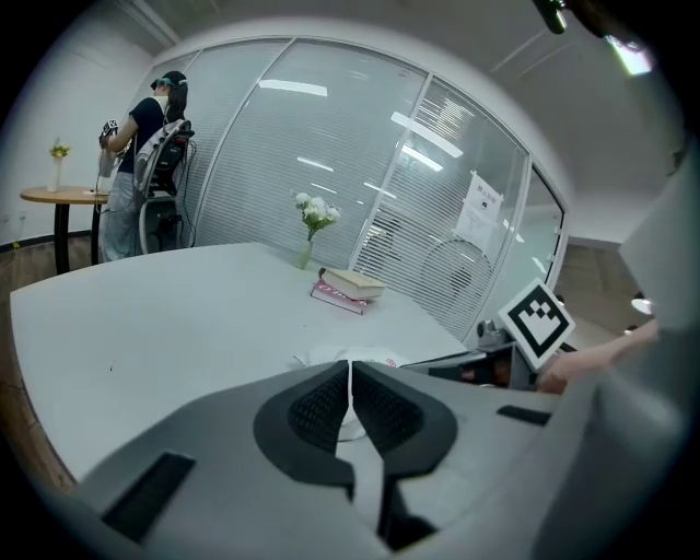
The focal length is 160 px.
- farther of the pack located at (366, 356) and the spot at (317, 183): The spot at (317, 183)
- farther of the spot at (373, 158) and the spot at (409, 314): The spot at (373, 158)
- farther of the spot at (485, 383) and the spot at (388, 404): The spot at (485, 383)
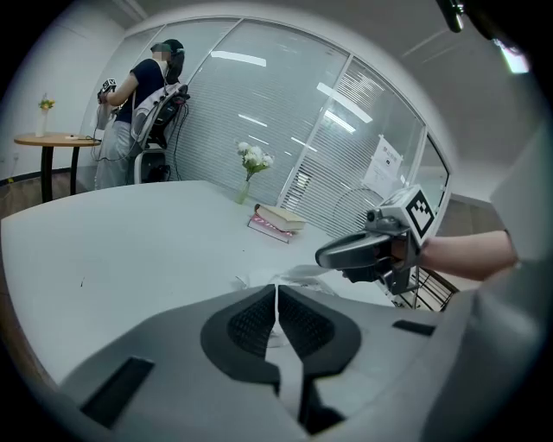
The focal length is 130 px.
- farther of the spot at (213, 221) and the spot at (160, 229): The spot at (213, 221)
- farther of the spot at (203, 163) and the spot at (314, 280): The spot at (203, 163)
- farther of the spot at (192, 138) and the pack located at (293, 275): The spot at (192, 138)
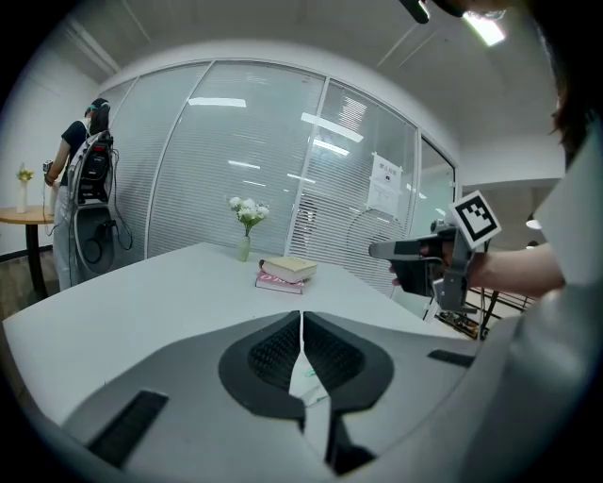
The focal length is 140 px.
- farther of the spot at (271, 273) and the spot at (431, 213): The spot at (431, 213)
- farther of the spot at (373, 263) and the spot at (177, 170): The spot at (373, 263)
